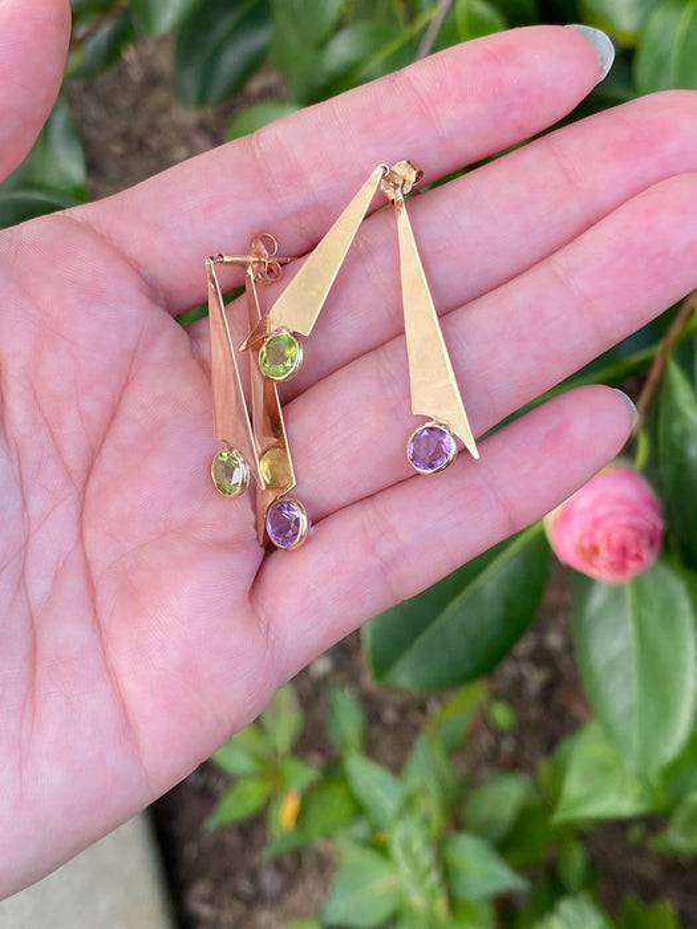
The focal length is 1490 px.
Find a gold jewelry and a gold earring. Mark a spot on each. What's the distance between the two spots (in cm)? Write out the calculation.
Gold jewelry: pixel (264, 405), depth ≈ 22.9 cm
Gold earring: pixel (426, 344), depth ≈ 21.6 cm
Offset in the image plane ≈ 2.6 cm
Depth offset = 22.9 - 21.6 = 1.3 cm
Distance = √(offset in the image plane² + depth offset²) = √(2.6² + 1.3²) = 2.9 cm
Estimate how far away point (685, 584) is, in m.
0.249
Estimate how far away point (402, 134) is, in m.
0.226
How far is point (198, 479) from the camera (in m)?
0.226
